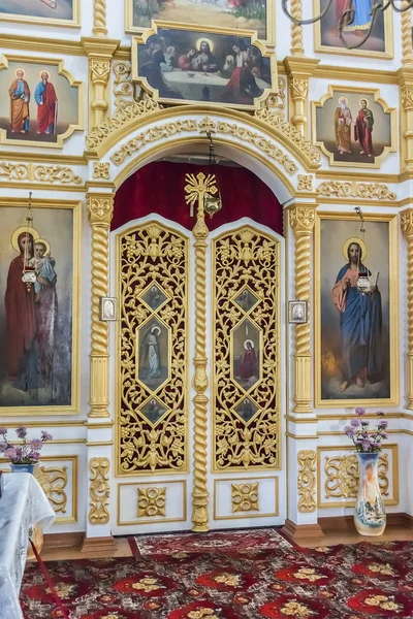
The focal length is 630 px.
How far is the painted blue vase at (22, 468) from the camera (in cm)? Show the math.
Opposite edges: (10, 467), (34, 469)
Physical size ≈ 17.4 cm
Apparent size = √((34 − 10)² + (469 − 467)²) = 24 px
Distance = focal length × physical size / apparent size = 630 × 17.4 / 24 = 456.8 cm
